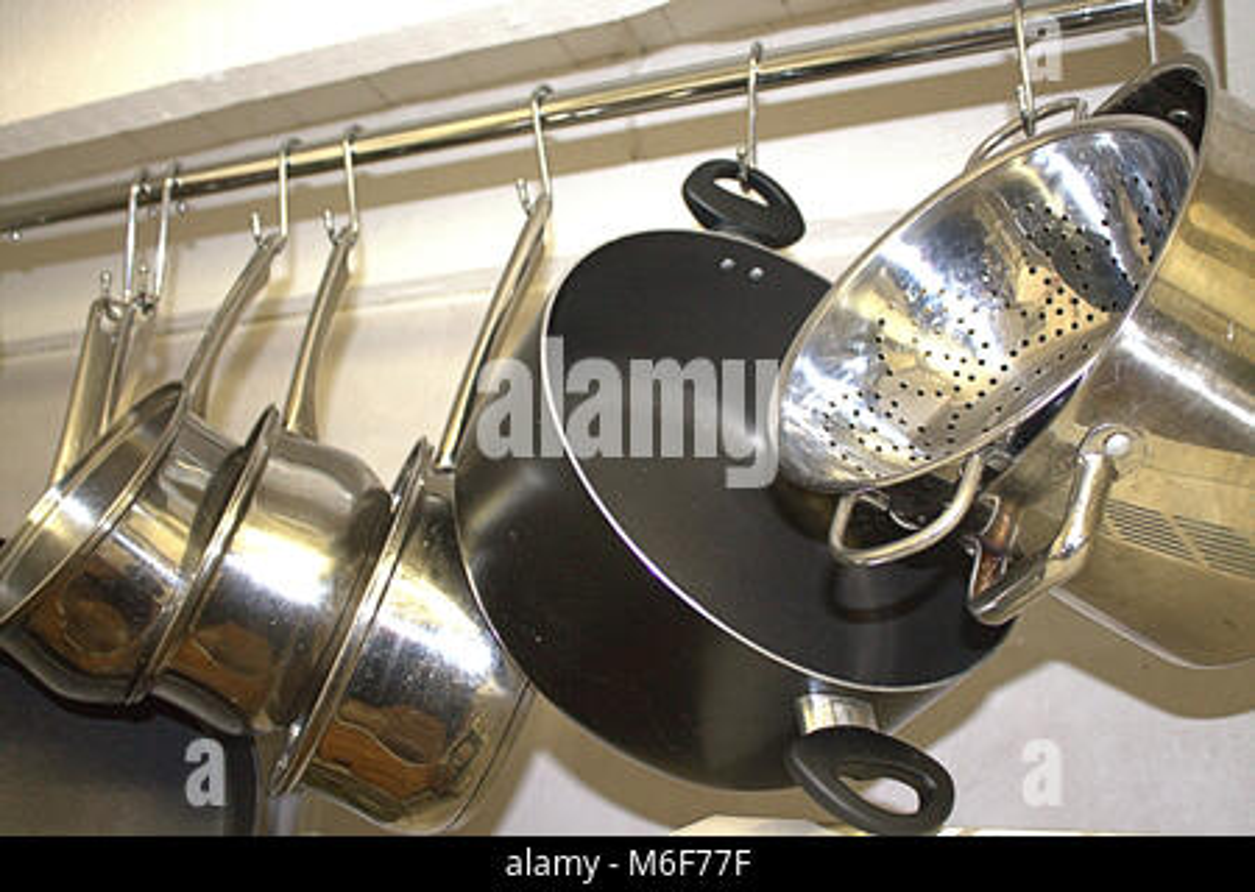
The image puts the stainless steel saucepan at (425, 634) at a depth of 939 millimeters.
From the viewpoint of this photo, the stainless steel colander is 903 millimeters away.
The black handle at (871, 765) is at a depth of 797 millimeters.
